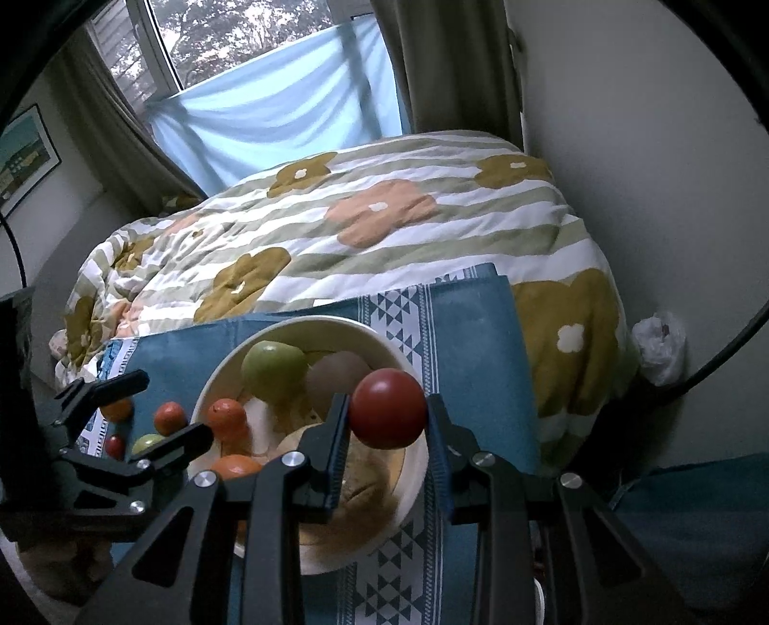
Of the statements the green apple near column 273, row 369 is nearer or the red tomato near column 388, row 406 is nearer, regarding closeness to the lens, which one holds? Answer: The red tomato is nearer.
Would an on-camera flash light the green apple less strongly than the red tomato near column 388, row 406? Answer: Yes.
